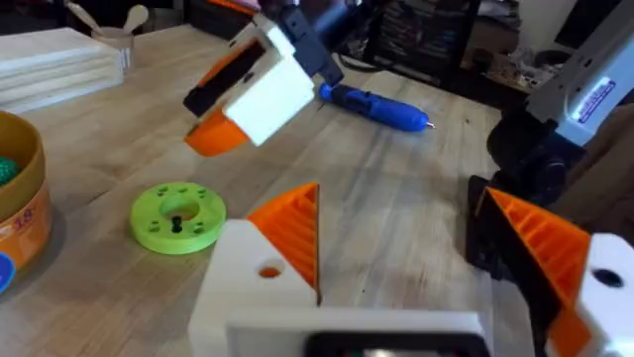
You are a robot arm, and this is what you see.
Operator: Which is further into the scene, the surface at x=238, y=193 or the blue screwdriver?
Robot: The blue screwdriver.
